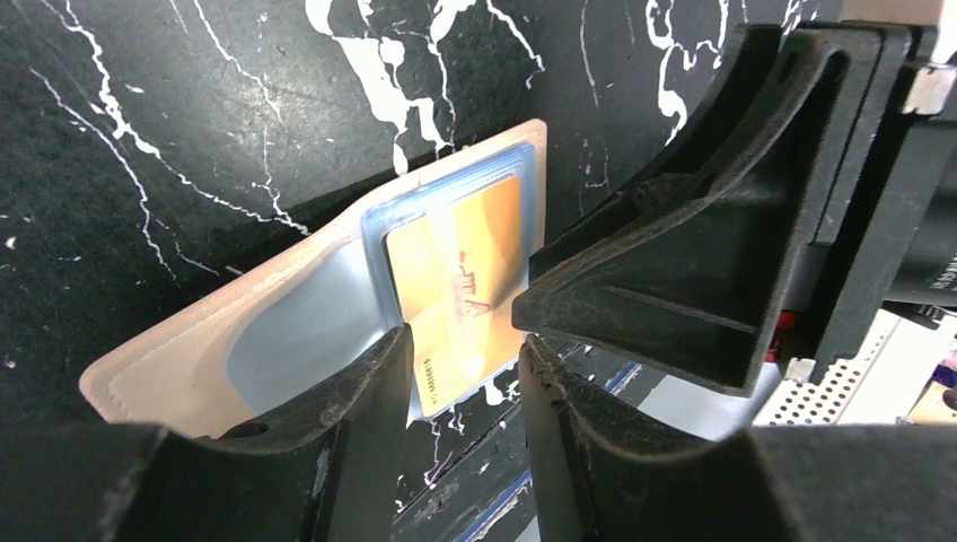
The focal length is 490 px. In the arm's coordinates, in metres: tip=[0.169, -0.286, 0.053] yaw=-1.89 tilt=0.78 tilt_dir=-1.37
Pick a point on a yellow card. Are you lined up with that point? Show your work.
Yellow card: pixel (456, 259)
Going straight down, the gripper lands at: (407, 294)
Error right in the image ≈ 0.022 m
Error up in the image ≈ 0.007 m
Image right, in the arm's axes = (cos(yaw), sin(yaw)) = (cos(-1.89), sin(-1.89)) = (-0.314, -0.949)
Image up, in the arm's axes = (-sin(yaw), cos(yaw)) = (0.949, -0.314)
Move = error right × image right + error up × image up = 0.022 × (-0.314, -0.949) + 0.007 × (0.949, -0.314) = (0.000, -0.023) m
Target = tip + move = (0.169, -0.286) + (0.000, -0.023) = (0.169, -0.309) m
Length of the move = √(0.000² + (-0.023)²) = 0.023 m
Lined up (within 0.02 m)? 0.023 ≥ 0.02, so no
